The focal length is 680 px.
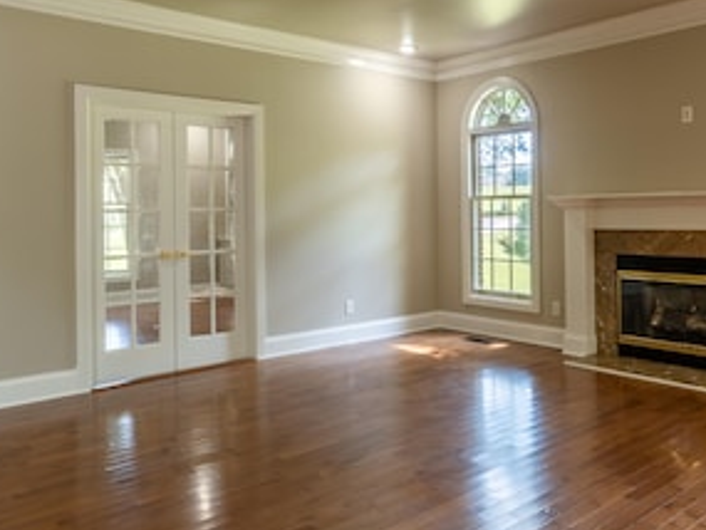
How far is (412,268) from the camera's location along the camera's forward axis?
693 cm

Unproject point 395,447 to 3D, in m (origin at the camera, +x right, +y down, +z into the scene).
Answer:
(0.25, 0.96, 3.73)

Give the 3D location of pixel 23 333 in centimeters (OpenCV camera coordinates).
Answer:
(-215, 42, 489)

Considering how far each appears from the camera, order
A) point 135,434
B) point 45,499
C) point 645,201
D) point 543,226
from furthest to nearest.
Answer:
1. point 543,226
2. point 645,201
3. point 135,434
4. point 45,499

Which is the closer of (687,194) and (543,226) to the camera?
(687,194)

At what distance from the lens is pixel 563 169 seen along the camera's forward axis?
581 centimetres

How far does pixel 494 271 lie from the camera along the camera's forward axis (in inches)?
261

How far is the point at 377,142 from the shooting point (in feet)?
21.5

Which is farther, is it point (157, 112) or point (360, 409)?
point (157, 112)

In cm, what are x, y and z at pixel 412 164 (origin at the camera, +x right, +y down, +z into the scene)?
(64, -104, 683)

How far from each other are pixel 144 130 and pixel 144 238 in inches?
32.6

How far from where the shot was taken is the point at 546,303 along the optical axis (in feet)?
19.9

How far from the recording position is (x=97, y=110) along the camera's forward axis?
5.09 m

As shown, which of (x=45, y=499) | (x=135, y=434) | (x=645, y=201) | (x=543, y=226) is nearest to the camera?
(x=45, y=499)

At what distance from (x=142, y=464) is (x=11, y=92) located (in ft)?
8.77

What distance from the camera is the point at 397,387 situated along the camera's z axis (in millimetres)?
4897

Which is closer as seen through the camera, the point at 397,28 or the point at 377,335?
the point at 397,28

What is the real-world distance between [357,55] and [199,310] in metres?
2.73

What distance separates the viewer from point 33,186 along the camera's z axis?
191 inches

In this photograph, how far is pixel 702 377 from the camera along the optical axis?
4683 millimetres

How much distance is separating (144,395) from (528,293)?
3.38 m

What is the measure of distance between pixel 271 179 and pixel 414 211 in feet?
5.47

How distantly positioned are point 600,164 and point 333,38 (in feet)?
8.55
